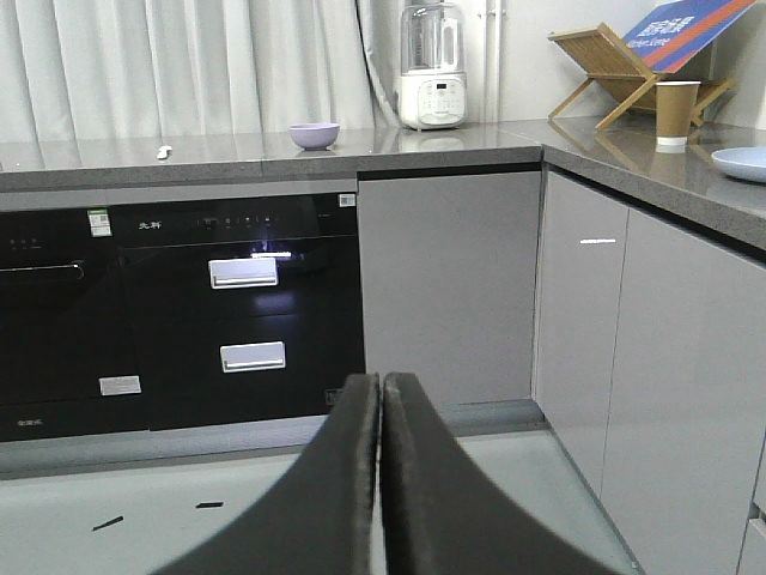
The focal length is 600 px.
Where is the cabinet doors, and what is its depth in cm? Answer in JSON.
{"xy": [450, 288], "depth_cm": 156.5}
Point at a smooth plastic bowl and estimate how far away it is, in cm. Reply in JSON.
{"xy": [315, 134], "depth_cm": 148.5}
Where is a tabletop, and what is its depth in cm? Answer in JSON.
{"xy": [455, 144], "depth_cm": 153.9}
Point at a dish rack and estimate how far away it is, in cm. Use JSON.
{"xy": [605, 58], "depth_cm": 169.6}
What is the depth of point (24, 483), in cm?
160.9
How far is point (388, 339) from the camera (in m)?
1.60
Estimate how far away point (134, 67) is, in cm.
191.1
